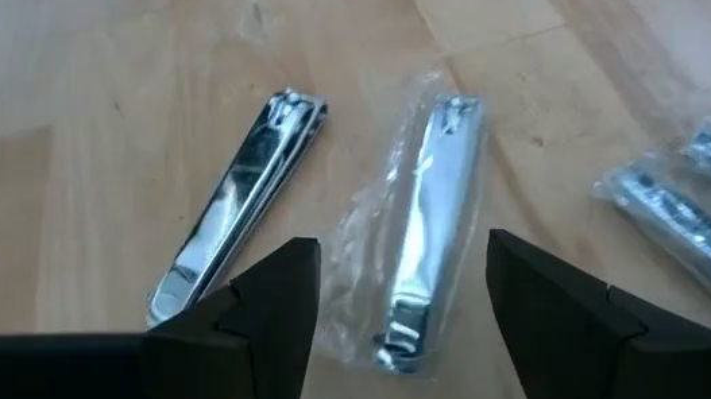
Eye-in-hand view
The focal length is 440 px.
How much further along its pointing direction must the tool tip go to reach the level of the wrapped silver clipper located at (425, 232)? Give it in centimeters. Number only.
0.7

